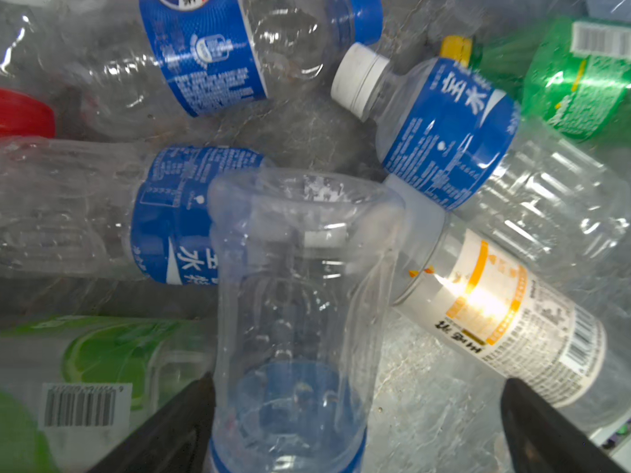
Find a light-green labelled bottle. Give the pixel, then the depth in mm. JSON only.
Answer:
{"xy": [29, 399], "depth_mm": 138}

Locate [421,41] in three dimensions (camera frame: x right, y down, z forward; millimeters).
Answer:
(73, -124, 195)

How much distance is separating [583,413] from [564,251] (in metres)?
0.074

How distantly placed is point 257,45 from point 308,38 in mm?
28

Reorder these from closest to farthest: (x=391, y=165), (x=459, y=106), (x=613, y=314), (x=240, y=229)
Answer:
(x=240, y=229)
(x=459, y=106)
(x=391, y=165)
(x=613, y=314)

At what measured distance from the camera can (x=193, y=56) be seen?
143mm

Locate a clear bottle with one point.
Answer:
(300, 288)

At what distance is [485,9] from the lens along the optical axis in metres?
0.195

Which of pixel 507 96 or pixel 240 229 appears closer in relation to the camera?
pixel 240 229

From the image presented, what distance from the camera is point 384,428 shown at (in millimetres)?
188

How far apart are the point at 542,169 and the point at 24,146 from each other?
0.790ft

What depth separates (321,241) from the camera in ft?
0.307

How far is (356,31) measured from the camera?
160 millimetres

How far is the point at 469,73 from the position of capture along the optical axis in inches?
5.31

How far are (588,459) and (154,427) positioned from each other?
0.097 meters

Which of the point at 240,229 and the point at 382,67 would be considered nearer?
the point at 240,229

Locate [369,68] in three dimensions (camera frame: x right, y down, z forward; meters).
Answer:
(0.029, -0.082, 0.153)

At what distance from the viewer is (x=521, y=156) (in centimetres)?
13.3

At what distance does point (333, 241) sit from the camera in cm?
9.4
